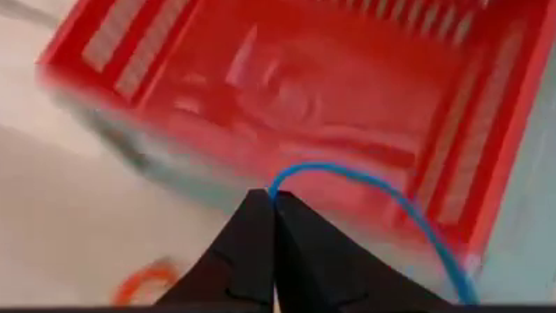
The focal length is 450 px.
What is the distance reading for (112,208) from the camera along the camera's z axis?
1.141 ft

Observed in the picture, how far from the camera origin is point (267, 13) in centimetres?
21.9

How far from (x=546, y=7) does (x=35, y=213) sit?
354 millimetres

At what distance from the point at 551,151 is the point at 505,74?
0.182 feet

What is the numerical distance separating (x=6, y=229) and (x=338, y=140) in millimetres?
289

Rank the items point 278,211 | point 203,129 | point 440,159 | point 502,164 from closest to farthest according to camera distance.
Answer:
point 278,211, point 502,164, point 440,159, point 203,129

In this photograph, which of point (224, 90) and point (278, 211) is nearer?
point (278, 211)

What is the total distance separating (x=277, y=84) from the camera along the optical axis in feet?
0.692

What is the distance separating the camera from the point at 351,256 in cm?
7.5

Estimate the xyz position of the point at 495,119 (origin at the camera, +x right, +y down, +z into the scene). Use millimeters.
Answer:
(69, -12, 153)

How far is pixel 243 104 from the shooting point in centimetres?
20.9

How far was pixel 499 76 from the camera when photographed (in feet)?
0.543

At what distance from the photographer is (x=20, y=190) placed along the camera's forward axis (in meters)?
0.353

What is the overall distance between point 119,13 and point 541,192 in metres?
0.184

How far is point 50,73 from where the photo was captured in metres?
0.151

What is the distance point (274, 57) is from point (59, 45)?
9.8 cm

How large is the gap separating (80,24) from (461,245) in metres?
0.147

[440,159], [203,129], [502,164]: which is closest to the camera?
[502,164]

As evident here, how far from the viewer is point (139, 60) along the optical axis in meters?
0.194

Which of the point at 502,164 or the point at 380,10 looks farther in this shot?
the point at 380,10

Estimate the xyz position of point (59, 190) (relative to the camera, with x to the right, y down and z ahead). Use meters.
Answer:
(-0.177, 0.028, 0.352)

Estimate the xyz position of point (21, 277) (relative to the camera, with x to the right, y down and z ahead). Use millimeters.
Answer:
(-198, 93, 335)

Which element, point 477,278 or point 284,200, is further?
point 477,278
